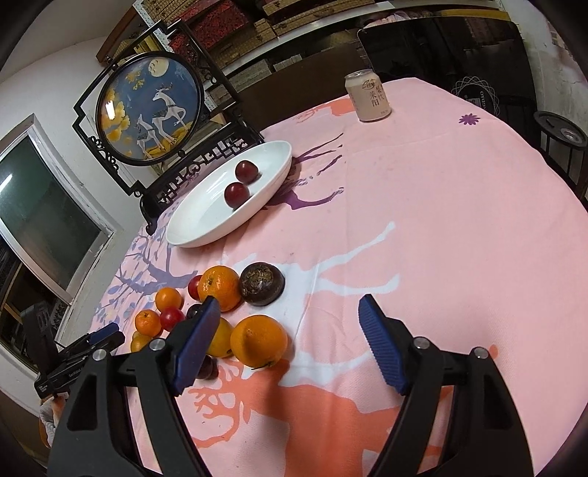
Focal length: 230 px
**Question:** Can you tell how much farther the camera is from the pale drink can seen at (367, 95) than from the brown passion fruit seen at (262, 283)? Answer in a sentence.
**Answer:** Measured from the camera, the pale drink can seen at (367, 95) sits behind the brown passion fruit seen at (262, 283) by 116 mm.

**Question:** Depth comparison between the large orange seen at (259, 341) and the point at (384, 356): which is farther? Answer in a sentence.
**Answer:** Of the large orange seen at (259, 341) and the point at (384, 356), the one farther from the camera is the large orange seen at (259, 341).

**Question:** Calculate the distance from the brown passion fruit seen at (262, 283) to the pale drink can seen at (367, 95). Answer in a sentence.
**Answer:** The segment joining the brown passion fruit seen at (262, 283) and the pale drink can seen at (367, 95) has a length of 337 mm.

**Question:** What's the range from the camera to the point at (213, 207)? Answer in a sentence.
**Answer:** The range from the camera to the point at (213, 207) is 397 mm.

